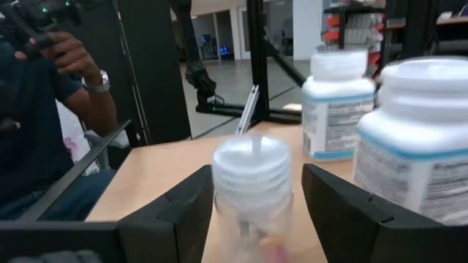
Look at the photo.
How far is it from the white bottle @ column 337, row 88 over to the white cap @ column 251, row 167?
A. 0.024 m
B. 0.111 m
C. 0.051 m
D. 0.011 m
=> B
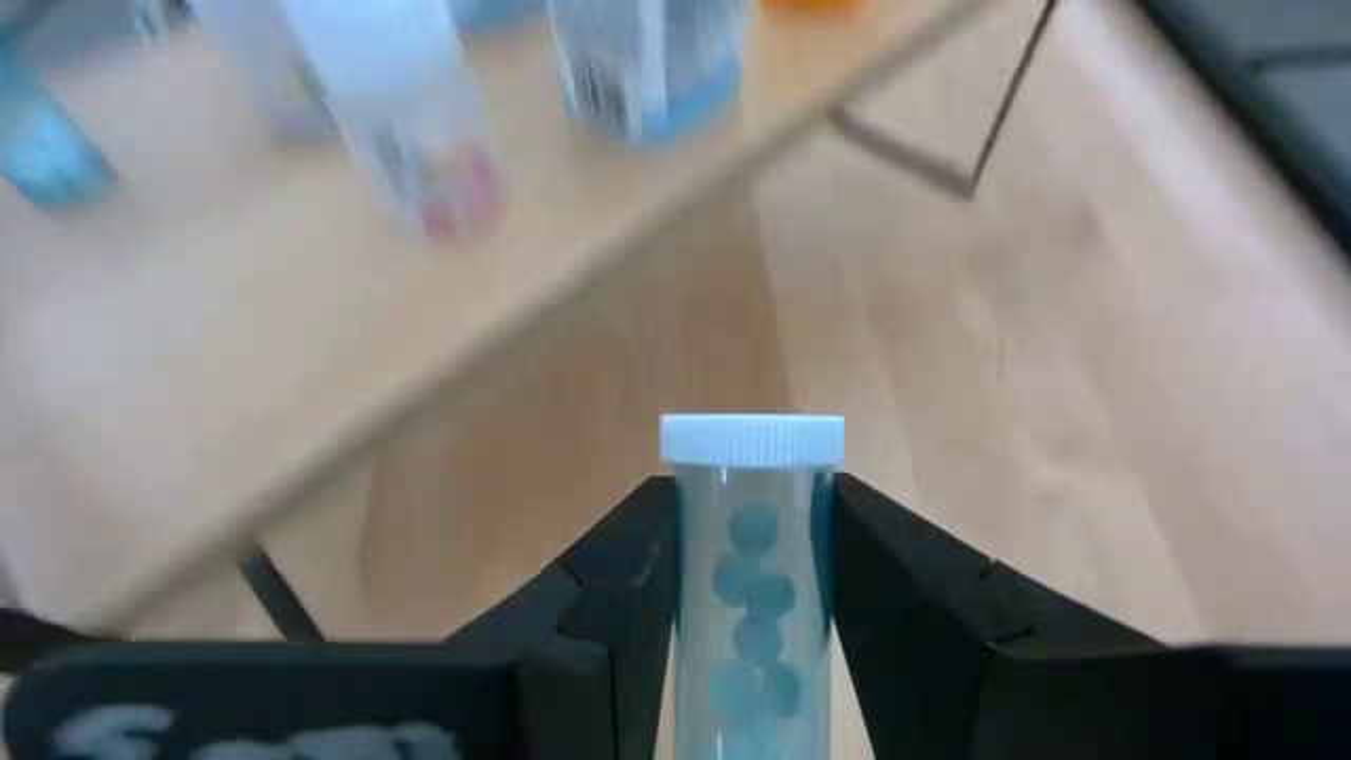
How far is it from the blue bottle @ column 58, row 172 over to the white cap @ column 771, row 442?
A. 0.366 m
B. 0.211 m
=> B
